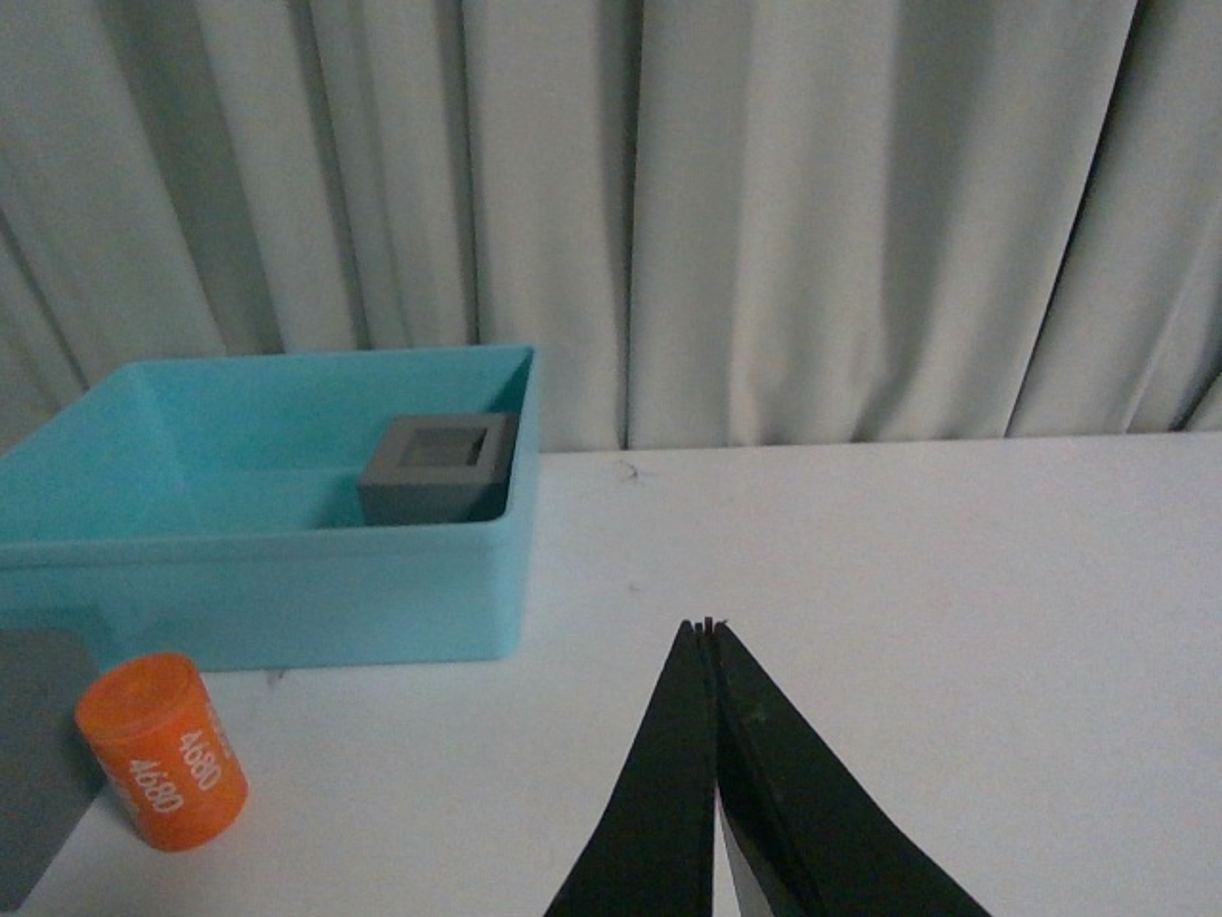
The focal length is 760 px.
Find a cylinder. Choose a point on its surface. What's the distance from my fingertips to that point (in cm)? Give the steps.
Where the fingertips would meet: pixel (671, 638), depth: about 10.0 cm
Cylinder: pixel (165, 751), depth: about 31.6 cm
Ahead = object depth - fingertip depth = 31.6 - 10.0 = 21.6 cm
Right of the fingertips: about -19.5 cm
Down from the fingertips: about 9.7 cm
Straight-line distance = sqrt(ahead^2 + right^2 + down^2) = sqrt(21.6^2 + (-19.5)^2 + 9.7^2) = 30.7 cm
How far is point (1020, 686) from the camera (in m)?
0.422
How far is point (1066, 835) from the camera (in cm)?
34.8
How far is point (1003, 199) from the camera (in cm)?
52.3
